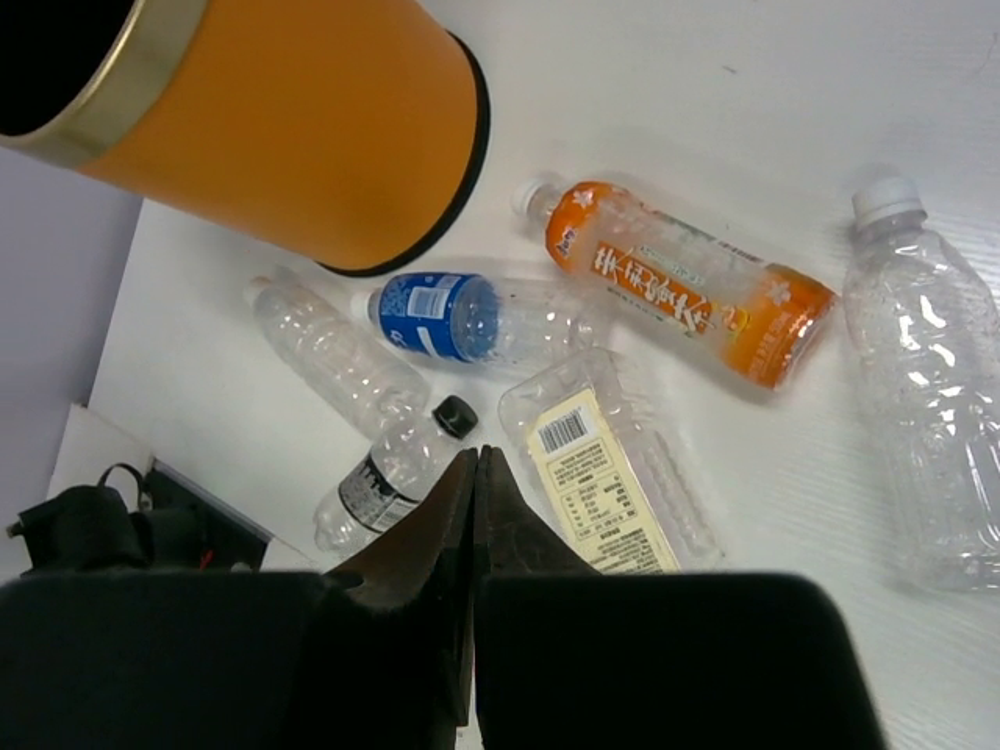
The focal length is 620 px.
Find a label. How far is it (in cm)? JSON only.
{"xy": [610, 524], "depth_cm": 33.5}
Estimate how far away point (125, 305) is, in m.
0.725
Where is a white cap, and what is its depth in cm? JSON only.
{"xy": [891, 196], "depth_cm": 31.6}
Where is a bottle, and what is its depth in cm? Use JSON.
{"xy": [917, 305], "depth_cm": 31.1}
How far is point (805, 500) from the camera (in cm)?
36.1
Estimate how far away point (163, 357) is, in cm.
67.9
